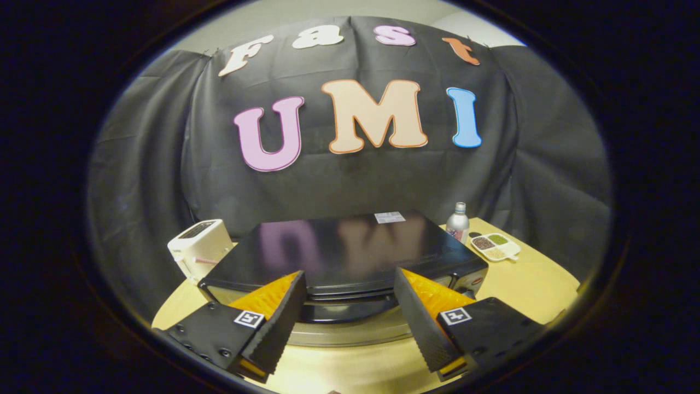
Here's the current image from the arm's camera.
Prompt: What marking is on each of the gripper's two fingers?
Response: Each one has a small square black-and-white marker on it.

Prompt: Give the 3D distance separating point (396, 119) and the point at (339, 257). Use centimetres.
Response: Just about 56.6 cm.

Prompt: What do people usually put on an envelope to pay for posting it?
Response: A postage stamp

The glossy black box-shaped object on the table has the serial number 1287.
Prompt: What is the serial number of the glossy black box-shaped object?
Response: 1287

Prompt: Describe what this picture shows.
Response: A fisheye view shows two gripper fingers in front of a glossy black box-shaped object on a light table, with a white container on the left, a bottle and a divided dish on the right, and colourful letters on a black cloth behind.

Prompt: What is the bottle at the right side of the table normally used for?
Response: It is normally used for holding a liquid, such as a drink.

